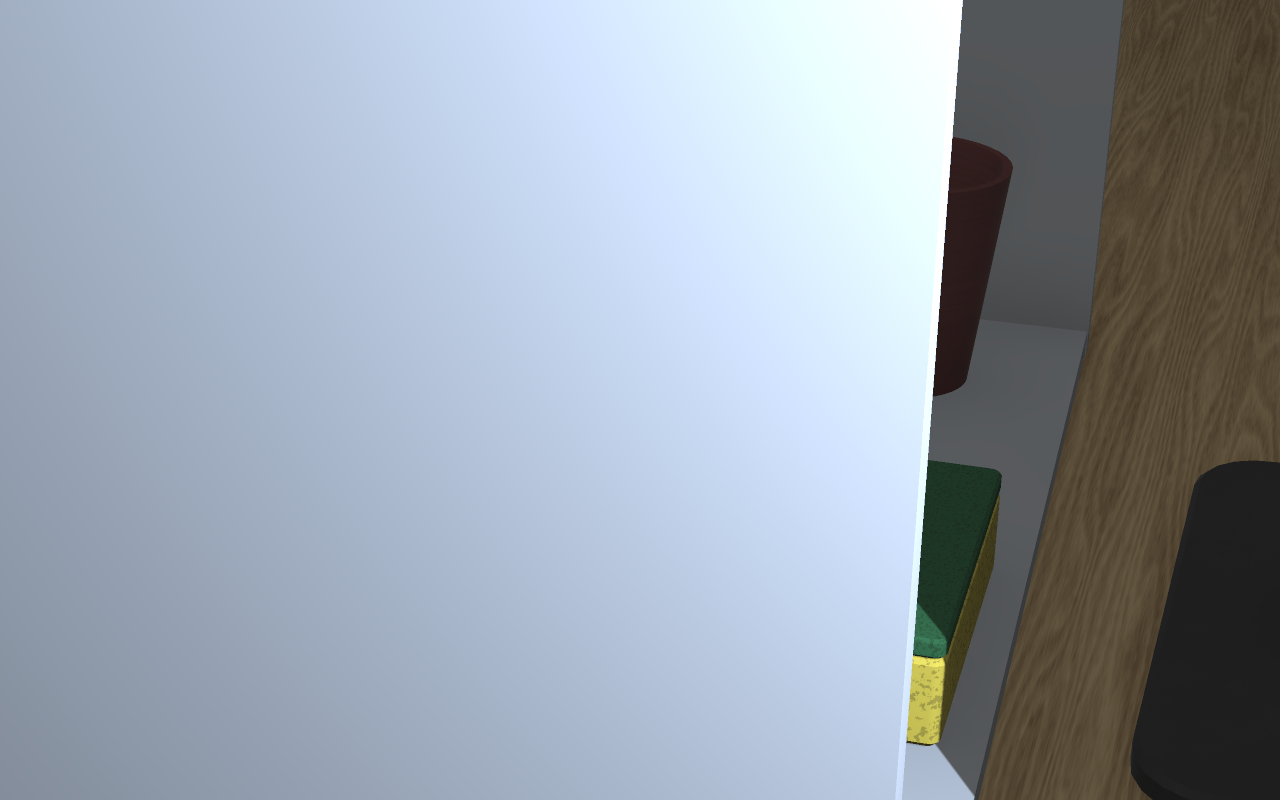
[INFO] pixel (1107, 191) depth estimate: 110cm
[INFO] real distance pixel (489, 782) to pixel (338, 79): 14cm
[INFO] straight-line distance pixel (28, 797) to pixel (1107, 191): 73cm
